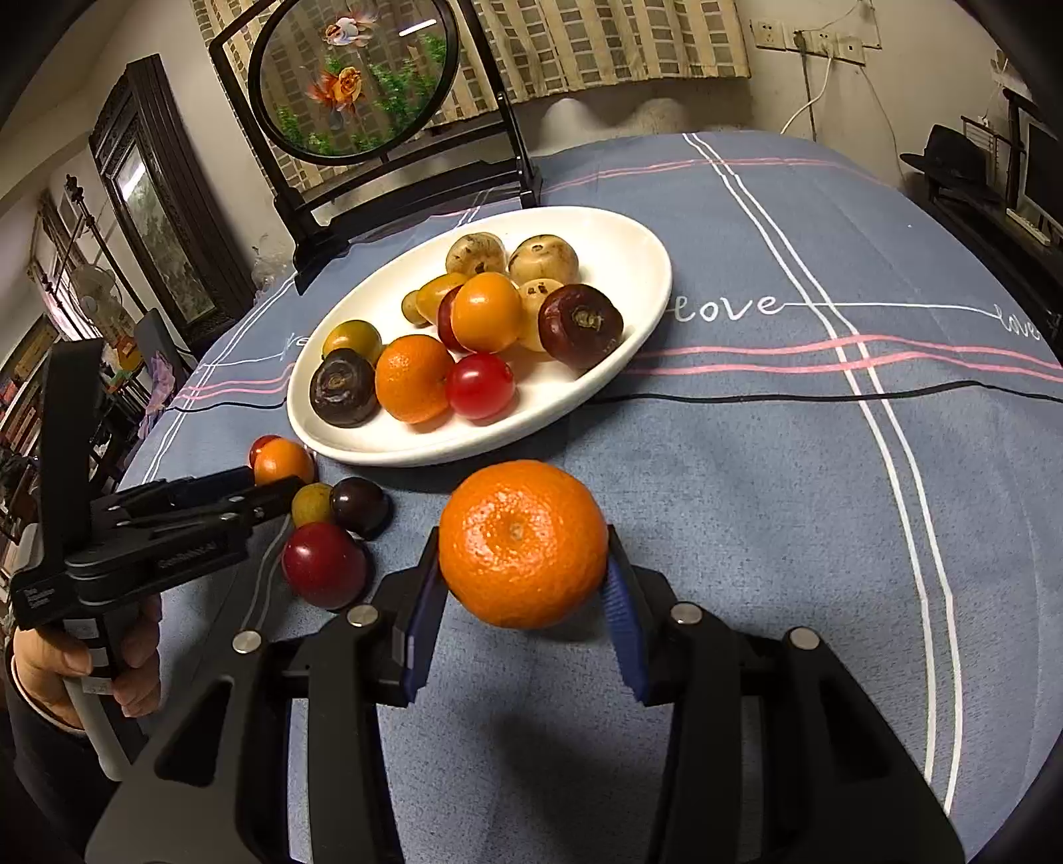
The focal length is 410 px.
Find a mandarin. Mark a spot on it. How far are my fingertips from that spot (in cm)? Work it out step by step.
Where the fingertips would meet: at (529, 546), depth ≈ 12.9 cm
Mandarin: at (522, 532), depth ≈ 9.7 cm
Forward = object depth − fingertip depth = 9.7 − 12.9 = -3.2 cm
Right of the fingertips ≈ -0.2 cm
Down from the fingertips ≈ -1.3 cm
Straight-line distance = √(forward² + right² + down²) = √((-3.2)² + (-0.2)² + (-1.3)²) = 3.5 cm
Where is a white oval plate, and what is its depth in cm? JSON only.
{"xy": [625, 262], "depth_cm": 23.8}
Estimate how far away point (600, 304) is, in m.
0.18
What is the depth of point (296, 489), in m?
0.19
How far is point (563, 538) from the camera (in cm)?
9.6
